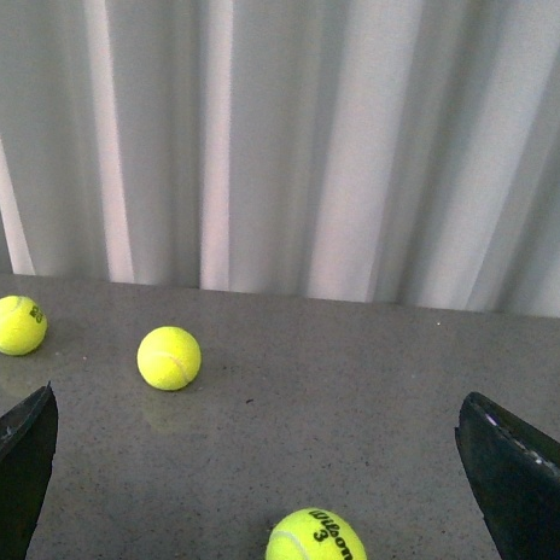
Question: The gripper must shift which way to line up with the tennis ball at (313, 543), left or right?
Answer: Right

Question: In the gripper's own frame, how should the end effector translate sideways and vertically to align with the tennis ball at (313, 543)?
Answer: Right: 0.057 metres; down: 0.220 metres

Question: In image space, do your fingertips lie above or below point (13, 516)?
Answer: Above

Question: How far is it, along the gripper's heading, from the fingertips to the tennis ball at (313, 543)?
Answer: 0.109 metres

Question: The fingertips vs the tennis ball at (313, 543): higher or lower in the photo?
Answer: Higher

